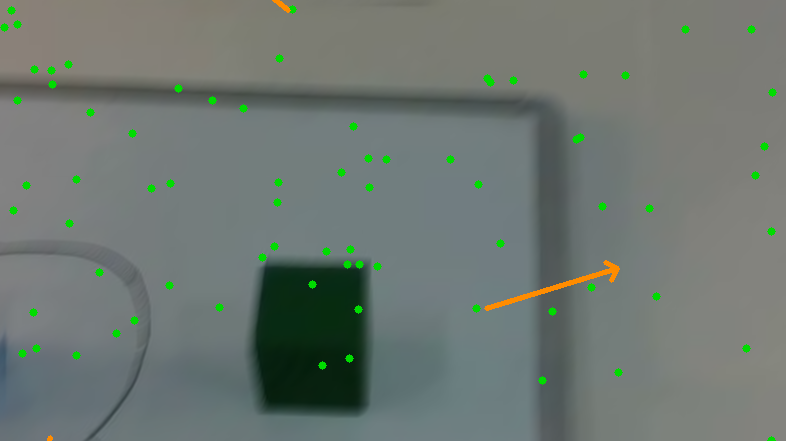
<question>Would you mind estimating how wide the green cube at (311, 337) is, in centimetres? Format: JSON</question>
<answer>{"value_cm": 5.0}</answer>
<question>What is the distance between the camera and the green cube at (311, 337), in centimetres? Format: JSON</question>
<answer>{"value_cm": 43.0}</answer>
